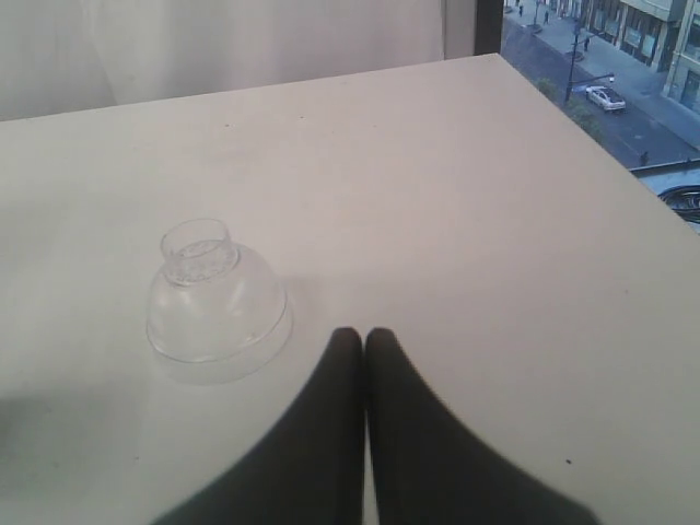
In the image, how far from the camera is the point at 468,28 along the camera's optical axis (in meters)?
0.76

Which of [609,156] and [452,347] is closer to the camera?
[452,347]

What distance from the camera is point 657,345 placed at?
32.0 cm

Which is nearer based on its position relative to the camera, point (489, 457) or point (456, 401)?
point (489, 457)

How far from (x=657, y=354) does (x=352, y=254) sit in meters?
0.21

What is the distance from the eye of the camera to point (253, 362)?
329 mm

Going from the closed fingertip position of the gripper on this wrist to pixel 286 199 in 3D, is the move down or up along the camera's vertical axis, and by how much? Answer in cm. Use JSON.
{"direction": "up", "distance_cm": 6.8}

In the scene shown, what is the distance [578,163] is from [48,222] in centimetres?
48.2

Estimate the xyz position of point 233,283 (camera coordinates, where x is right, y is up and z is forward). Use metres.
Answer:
(-0.068, -0.028, 0.320)

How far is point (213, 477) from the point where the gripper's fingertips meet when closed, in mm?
191

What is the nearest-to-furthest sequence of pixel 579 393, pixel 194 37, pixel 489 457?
1. pixel 489 457
2. pixel 579 393
3. pixel 194 37

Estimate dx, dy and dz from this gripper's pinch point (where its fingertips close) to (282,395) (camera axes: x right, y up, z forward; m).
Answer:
(-0.039, -0.057, 0.191)

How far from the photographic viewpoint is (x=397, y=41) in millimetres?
754

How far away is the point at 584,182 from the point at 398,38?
38.5 cm

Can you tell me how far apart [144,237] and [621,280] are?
367mm

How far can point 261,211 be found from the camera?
47.4cm

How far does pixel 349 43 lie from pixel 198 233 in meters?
0.49

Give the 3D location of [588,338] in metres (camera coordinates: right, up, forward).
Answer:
(0.145, -0.061, 0.329)

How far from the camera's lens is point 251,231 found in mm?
450

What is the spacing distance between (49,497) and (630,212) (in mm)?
431

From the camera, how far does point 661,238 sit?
0.40 meters

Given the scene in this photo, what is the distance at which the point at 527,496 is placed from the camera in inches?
2.35

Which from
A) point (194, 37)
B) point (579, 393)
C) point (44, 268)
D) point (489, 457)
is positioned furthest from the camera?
point (194, 37)

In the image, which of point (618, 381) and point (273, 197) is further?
point (273, 197)

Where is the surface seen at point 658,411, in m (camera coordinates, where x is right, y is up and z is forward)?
(0.162, -0.091, 0.284)

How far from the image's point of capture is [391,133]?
0.58 metres

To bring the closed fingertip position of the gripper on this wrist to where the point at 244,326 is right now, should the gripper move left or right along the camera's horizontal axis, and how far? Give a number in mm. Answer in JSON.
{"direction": "left", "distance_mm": 65}
